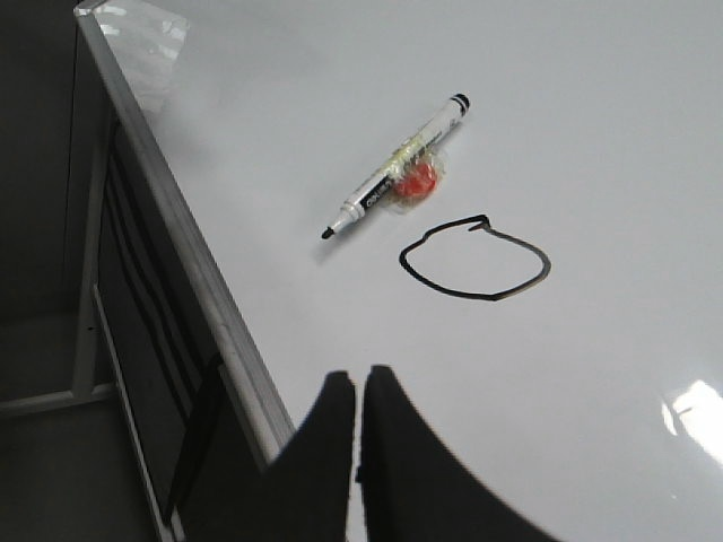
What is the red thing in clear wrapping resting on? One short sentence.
It's resting on a flat white surface with a grey edge.
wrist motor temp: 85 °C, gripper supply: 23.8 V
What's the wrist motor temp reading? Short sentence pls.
The wrist motor temperature is 85 °C.
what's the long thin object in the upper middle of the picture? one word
Marker
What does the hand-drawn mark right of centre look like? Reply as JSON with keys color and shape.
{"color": "black", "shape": "rough oval loop"}
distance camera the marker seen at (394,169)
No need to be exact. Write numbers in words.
Thirty-five centimetres.
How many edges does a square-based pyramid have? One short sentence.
A square-based pyramid has eight edges.
